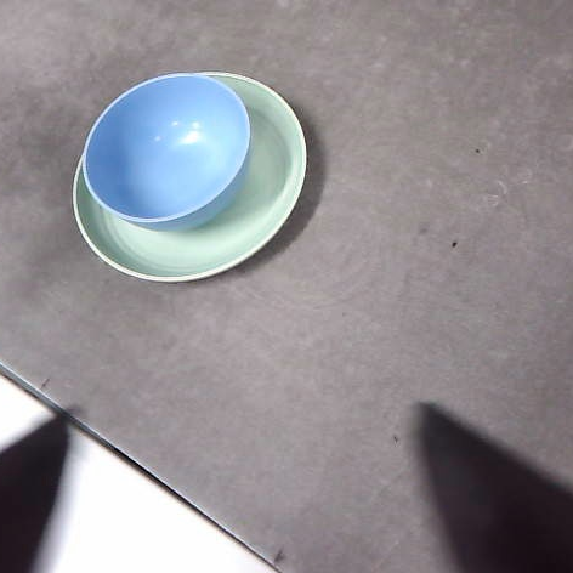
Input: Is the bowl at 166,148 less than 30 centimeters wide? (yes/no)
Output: yes
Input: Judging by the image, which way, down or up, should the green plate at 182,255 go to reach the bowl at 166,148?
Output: up
